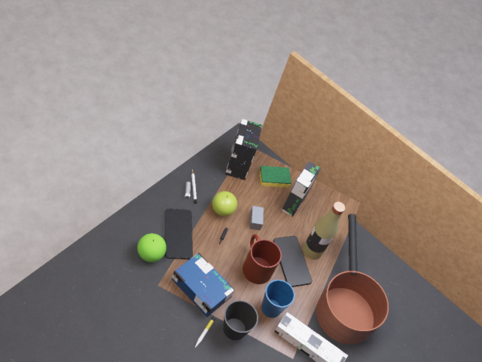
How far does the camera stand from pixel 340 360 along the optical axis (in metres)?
1.673

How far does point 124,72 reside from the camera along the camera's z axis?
11.108 ft

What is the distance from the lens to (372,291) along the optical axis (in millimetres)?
1790

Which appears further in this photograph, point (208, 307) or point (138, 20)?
point (138, 20)

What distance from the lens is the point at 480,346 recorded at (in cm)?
182.9

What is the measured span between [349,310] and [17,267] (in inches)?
57.80

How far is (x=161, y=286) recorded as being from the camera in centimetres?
172.2

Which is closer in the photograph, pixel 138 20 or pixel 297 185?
pixel 297 185

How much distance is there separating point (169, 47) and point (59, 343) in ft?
7.463

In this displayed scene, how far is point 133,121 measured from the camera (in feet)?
10.544

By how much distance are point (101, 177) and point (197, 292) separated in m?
1.436

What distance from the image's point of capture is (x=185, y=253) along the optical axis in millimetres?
1786

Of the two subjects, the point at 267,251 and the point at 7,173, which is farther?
the point at 7,173

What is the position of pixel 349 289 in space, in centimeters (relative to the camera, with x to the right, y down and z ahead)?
(30.3, 30.0, 183.6)

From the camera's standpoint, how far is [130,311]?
5.464 ft

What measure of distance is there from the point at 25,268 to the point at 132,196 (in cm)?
56.1

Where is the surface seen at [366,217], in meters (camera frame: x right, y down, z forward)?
(0.428, 0.125, 2.254)
